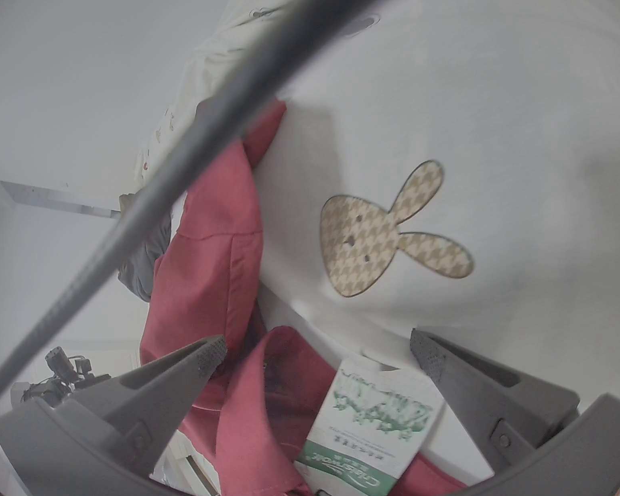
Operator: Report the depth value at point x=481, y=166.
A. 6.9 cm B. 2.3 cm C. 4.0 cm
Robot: A. 6.9 cm
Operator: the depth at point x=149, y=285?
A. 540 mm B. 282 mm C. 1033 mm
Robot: A. 540 mm
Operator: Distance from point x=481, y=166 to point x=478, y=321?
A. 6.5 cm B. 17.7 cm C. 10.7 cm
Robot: A. 6.5 cm
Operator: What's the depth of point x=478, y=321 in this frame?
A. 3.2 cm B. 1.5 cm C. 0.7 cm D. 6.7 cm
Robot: D. 6.7 cm
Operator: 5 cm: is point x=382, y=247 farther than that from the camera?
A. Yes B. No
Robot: A. Yes
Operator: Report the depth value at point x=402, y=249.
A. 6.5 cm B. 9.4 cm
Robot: B. 9.4 cm
